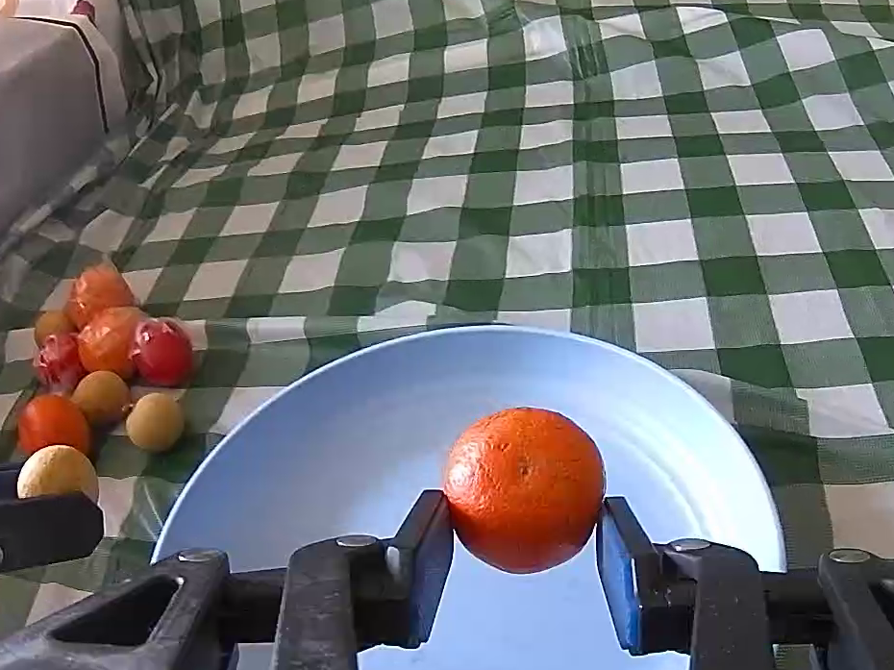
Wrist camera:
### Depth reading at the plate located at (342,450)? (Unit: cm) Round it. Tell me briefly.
The depth of the plate located at (342,450) is 27 centimeters.

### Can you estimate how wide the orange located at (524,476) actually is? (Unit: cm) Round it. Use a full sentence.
The true width of the orange located at (524,476) is 3 centimeters.

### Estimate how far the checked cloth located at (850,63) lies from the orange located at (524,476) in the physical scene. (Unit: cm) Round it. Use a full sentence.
In the real scene, the orange located at (524,476) and the checked cloth located at (850,63) are separated by 42 centimeters, point to point.

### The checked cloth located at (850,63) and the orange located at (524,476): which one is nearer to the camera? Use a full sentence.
From the camera's viewpoint, the closer of the checked cloth located at (850,63) and the orange located at (524,476) is the orange.

